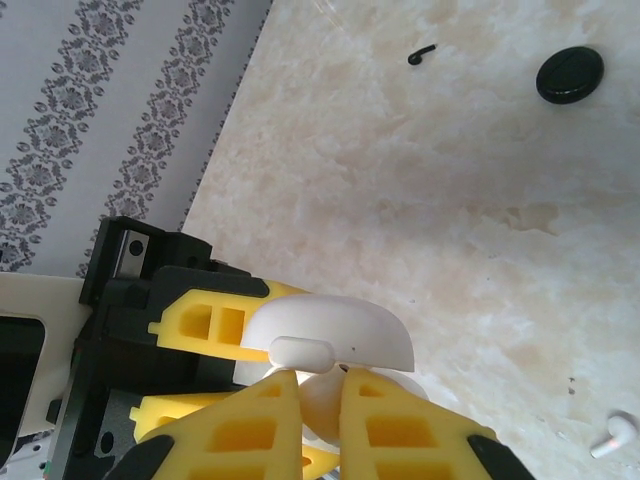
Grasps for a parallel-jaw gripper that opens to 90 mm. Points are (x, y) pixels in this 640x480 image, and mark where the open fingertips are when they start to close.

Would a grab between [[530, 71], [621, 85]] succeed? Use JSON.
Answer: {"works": true}

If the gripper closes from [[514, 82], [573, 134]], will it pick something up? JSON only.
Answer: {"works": false, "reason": "slips"}

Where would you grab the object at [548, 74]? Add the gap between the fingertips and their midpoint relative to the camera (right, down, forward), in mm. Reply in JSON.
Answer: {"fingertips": [[525, 96], [620, 63]], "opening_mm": 70, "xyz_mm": [217, -142, 339]}

